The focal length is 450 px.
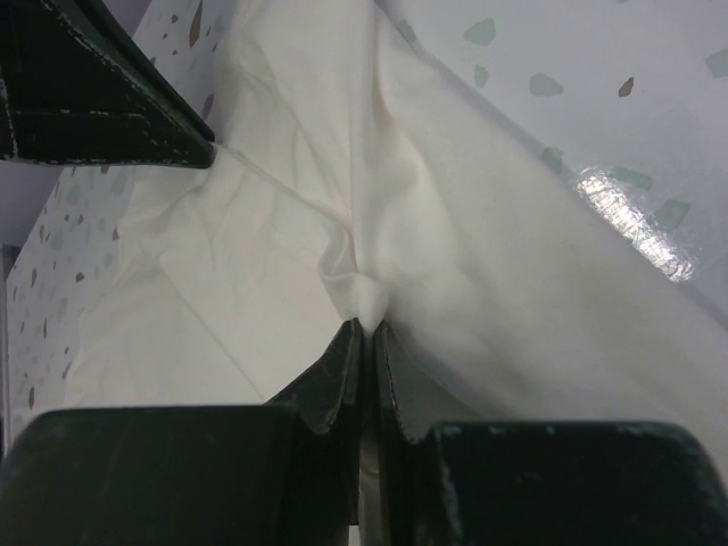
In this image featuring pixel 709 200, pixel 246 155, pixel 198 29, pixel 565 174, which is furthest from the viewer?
pixel 198 29

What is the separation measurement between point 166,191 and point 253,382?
0.135m

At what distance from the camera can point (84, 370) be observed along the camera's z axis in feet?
0.996

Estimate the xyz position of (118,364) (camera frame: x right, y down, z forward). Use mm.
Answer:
(-157, 52, 273)

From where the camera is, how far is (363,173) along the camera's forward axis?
0.504ft

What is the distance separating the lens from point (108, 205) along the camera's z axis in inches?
12.97

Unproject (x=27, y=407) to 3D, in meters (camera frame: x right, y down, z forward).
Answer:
(-0.296, 0.110, 0.379)

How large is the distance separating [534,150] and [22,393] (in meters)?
0.467

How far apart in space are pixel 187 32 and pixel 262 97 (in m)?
0.130

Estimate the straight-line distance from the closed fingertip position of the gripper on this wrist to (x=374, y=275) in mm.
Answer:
19

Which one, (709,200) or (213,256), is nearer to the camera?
(709,200)

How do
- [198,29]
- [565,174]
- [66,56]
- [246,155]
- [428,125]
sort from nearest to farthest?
[565,174], [428,125], [66,56], [246,155], [198,29]

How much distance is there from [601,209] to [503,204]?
0.085ft

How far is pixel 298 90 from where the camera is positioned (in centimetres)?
17.8

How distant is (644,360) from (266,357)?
0.132 meters

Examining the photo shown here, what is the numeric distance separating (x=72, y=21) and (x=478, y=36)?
0.490ft

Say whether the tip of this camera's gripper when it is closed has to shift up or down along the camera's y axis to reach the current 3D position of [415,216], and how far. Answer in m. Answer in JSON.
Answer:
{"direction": "up", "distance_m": 0.039}

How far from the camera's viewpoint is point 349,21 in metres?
0.165

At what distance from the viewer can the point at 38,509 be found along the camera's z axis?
0.029 m

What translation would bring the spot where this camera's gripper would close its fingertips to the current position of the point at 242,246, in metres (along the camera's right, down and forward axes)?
(-0.056, -0.033, 0.046)

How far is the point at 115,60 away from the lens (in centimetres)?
18.0

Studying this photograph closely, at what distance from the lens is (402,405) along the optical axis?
0.261ft

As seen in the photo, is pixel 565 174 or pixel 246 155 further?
pixel 246 155

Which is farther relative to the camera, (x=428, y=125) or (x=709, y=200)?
(x=428, y=125)

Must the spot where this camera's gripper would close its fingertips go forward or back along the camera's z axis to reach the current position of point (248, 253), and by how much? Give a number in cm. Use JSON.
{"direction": "forward", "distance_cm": 4.4}

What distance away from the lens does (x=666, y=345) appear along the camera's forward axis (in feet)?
0.338

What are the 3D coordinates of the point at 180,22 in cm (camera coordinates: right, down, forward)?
(-12.9, -17.3, 29.6)
